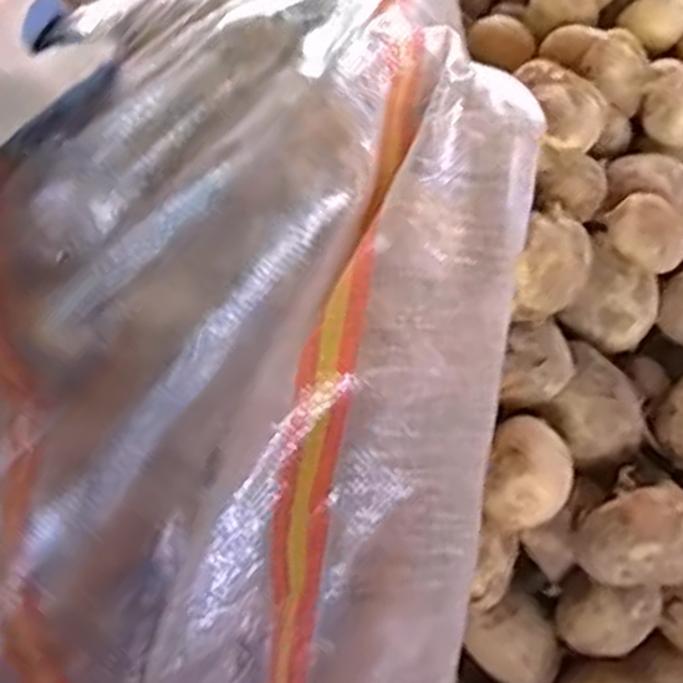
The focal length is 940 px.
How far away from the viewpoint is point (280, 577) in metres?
0.46

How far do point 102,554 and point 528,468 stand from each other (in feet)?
0.78

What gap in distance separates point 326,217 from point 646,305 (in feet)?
0.79

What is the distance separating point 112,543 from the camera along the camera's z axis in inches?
20.33

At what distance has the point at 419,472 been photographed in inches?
18.56

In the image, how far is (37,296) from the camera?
505mm

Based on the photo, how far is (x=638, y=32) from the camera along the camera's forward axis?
74.6cm

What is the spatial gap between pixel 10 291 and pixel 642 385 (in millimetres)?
398

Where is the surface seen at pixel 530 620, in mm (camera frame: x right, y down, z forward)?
(114, 170, 595)

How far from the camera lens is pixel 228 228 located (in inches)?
19.69

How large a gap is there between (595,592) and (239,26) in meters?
0.38

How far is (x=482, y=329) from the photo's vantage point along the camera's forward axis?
1.677 ft

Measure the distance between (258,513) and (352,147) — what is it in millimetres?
191

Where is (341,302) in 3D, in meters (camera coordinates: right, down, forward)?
(-0.001, -0.020, 0.470)

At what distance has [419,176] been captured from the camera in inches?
19.87

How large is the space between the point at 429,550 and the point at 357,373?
3.64 inches

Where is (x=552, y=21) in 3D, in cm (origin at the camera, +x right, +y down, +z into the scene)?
(16.2, -24.8, 72.9)

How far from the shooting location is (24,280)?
1.657 feet
